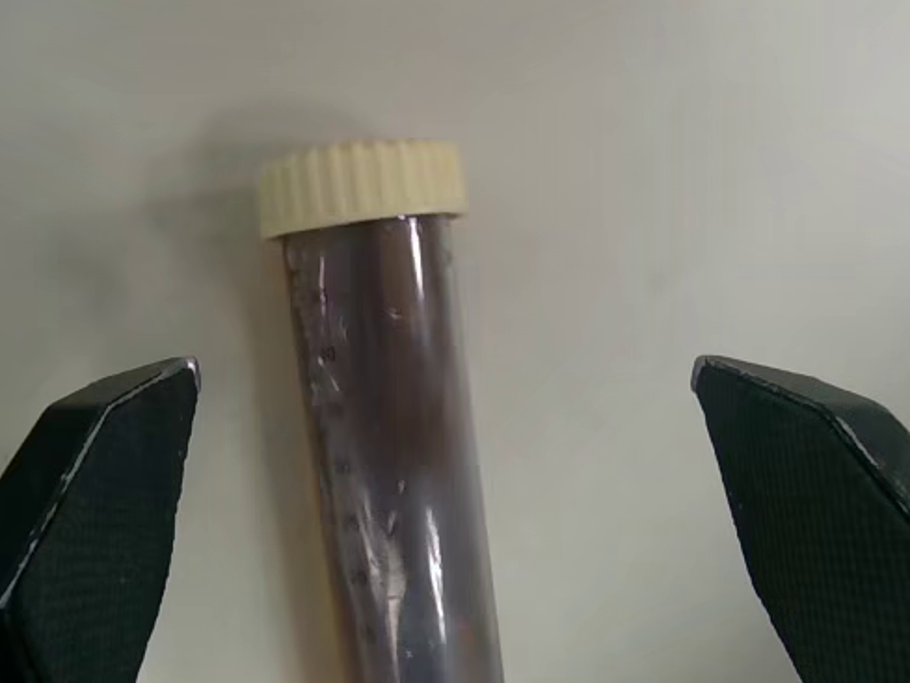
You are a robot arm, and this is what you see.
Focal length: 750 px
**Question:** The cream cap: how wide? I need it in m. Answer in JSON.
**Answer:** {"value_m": 0.013}

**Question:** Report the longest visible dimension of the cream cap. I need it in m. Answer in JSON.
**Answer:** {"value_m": 0.033}

